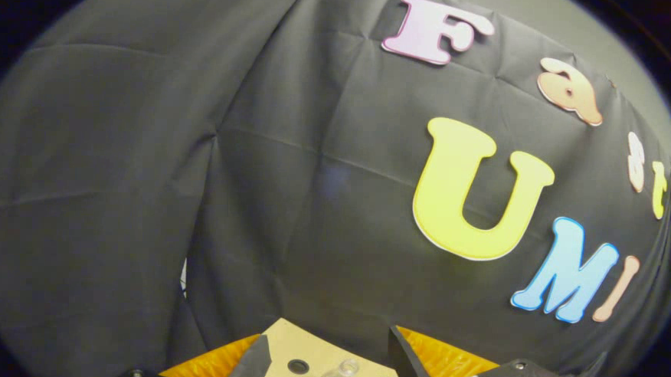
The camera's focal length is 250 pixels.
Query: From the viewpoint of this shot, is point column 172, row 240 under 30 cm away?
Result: No.
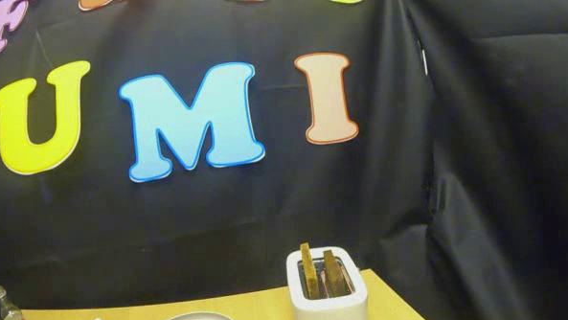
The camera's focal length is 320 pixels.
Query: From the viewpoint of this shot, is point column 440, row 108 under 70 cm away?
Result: No.
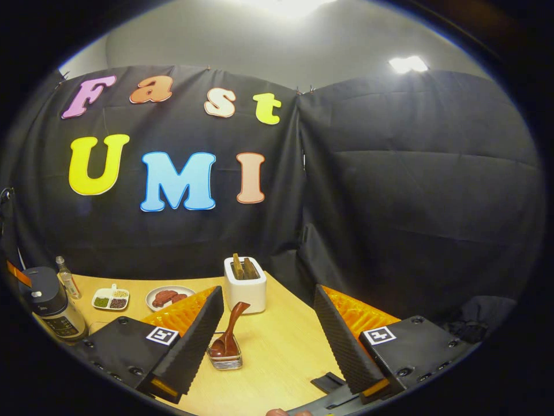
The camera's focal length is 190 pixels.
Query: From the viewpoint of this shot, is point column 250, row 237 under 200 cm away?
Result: Yes.
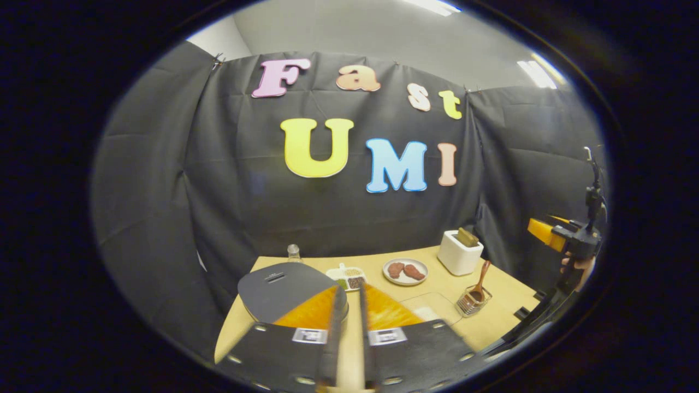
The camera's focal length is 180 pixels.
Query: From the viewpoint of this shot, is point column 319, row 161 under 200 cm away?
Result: Yes.
